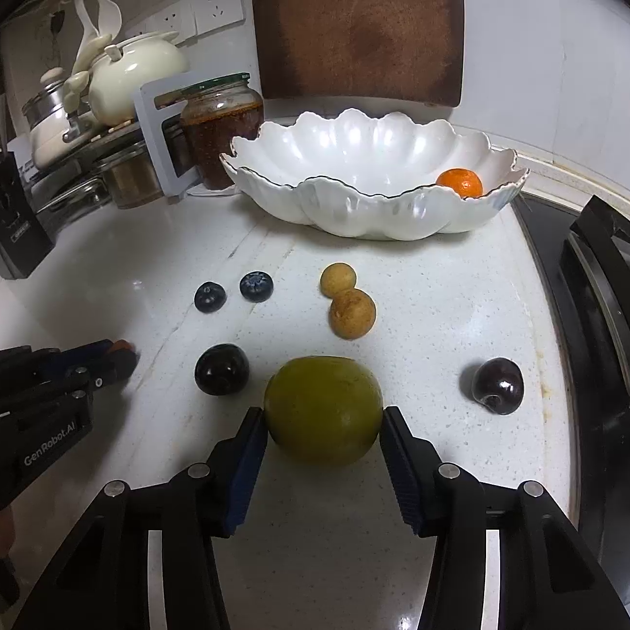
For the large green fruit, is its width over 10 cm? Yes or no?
no
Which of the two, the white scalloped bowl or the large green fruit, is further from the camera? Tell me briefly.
The white scalloped bowl is the more distant one.
